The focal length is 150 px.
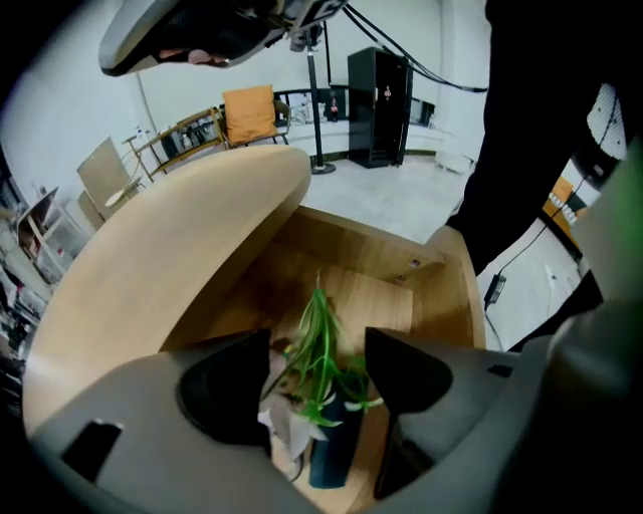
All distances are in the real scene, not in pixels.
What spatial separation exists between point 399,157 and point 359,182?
0.605 m

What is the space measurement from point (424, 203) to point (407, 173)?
0.529 meters

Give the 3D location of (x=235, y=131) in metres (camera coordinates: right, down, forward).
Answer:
(-0.616, -0.921, 0.832)

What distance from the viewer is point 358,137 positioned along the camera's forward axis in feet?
3.901

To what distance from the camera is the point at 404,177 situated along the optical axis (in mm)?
1144

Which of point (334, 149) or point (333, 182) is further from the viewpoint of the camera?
point (334, 149)

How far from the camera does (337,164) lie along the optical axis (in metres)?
1.382

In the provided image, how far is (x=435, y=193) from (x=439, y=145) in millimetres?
1462

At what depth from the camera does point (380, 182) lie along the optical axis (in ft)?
3.565

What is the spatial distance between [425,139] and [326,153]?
4.602 ft

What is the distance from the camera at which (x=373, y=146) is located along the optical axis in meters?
1.155

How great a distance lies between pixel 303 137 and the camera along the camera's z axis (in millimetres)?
1266

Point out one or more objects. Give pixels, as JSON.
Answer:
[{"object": "small green plant", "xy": [319, 337]}, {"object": "open drawer", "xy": [442, 301]}]

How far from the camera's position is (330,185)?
1.101m

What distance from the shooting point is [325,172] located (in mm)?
1239

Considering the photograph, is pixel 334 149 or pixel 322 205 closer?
pixel 322 205

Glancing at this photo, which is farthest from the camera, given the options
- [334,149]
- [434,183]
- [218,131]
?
[334,149]

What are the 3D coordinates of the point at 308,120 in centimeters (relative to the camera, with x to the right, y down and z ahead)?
(-11.3, -133.3, 119.0)
